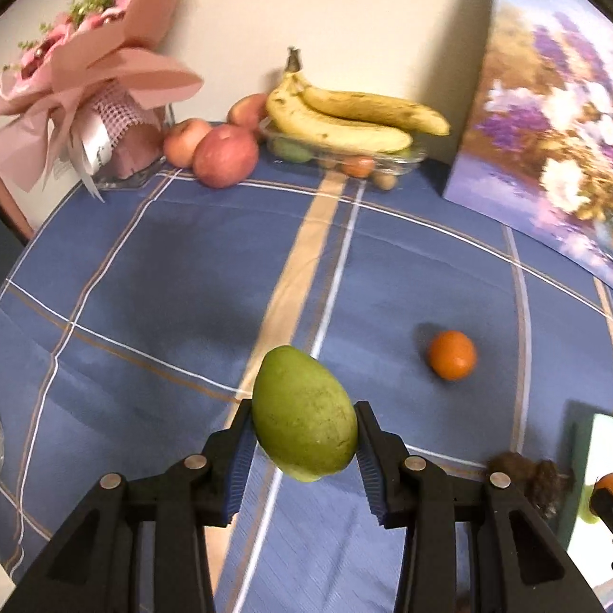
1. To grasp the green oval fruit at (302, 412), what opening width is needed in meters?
0.034 metres
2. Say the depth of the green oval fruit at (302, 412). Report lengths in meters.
0.088 metres
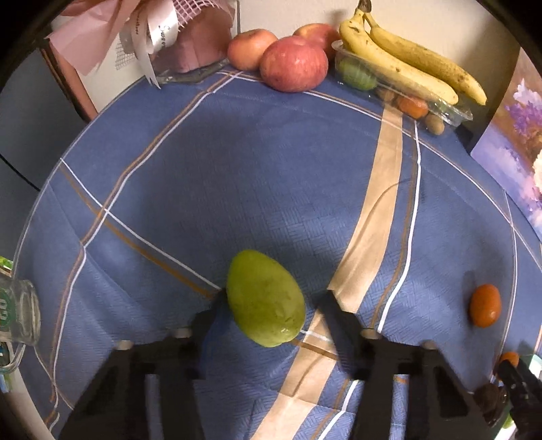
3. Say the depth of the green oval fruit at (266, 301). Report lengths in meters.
0.087 metres
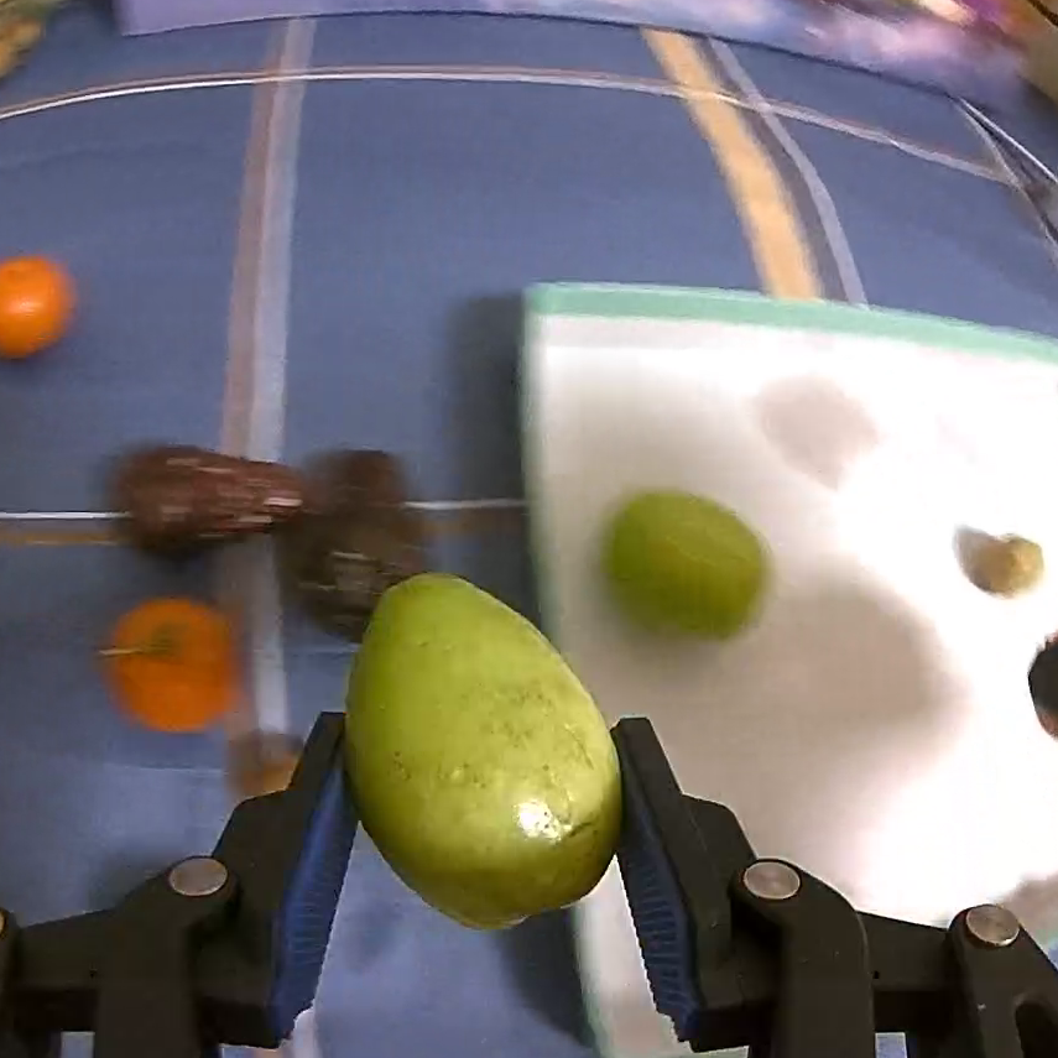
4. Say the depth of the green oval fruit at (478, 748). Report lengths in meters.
0.089 metres
